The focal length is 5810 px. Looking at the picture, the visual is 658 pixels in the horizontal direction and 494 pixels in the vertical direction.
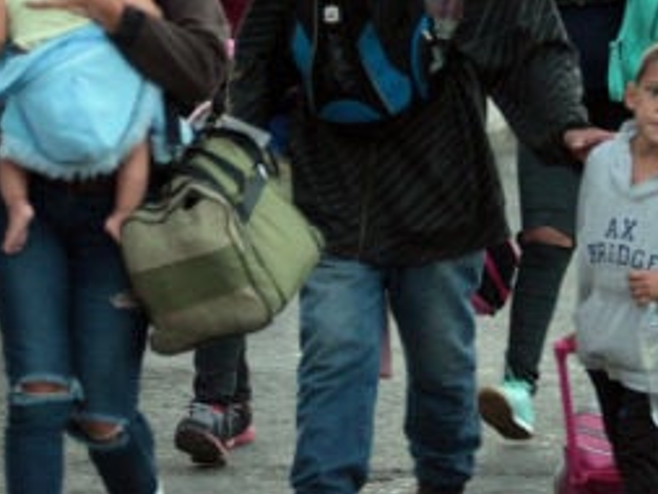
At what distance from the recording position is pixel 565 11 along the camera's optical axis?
15.0 m

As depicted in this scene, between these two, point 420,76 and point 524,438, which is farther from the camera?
point 524,438

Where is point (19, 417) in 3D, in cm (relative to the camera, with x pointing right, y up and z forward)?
(-58, -32, 1087)

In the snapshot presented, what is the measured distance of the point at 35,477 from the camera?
1088 centimetres

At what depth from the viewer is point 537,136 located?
1221 centimetres

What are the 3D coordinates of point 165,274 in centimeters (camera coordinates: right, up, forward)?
(-30, -5, 1082)

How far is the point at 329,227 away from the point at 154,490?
102 centimetres

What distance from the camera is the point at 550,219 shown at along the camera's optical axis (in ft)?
49.2

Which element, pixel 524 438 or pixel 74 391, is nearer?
pixel 74 391

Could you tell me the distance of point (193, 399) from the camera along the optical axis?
14205 mm

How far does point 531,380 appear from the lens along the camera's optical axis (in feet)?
48.6

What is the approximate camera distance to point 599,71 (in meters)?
15.1

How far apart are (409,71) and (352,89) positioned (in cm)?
12

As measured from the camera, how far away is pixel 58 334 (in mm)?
10920

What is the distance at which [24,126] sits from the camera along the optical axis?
10728 mm

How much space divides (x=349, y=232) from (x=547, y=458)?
219 centimetres

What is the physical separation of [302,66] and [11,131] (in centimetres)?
143

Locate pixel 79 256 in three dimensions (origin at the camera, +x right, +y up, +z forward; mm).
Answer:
(-472, -17, 11000)

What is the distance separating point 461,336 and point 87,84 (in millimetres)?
1788

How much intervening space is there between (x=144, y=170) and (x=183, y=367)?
5.47 metres
